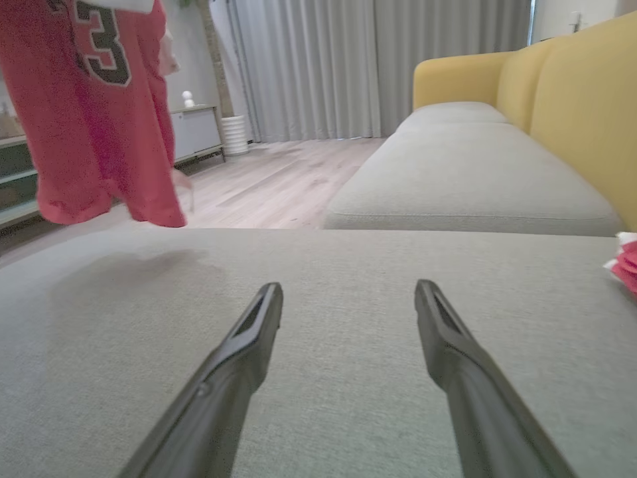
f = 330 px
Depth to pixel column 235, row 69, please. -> About 12.5 ft.
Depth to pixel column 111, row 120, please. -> About 1.2 ft.
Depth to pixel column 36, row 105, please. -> About 1.1 ft.
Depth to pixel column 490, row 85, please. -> About 7.7 ft.
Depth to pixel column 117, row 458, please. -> About 0.6 ft.
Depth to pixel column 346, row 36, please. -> About 11.0 ft.
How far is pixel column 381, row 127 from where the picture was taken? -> About 11.6 ft.
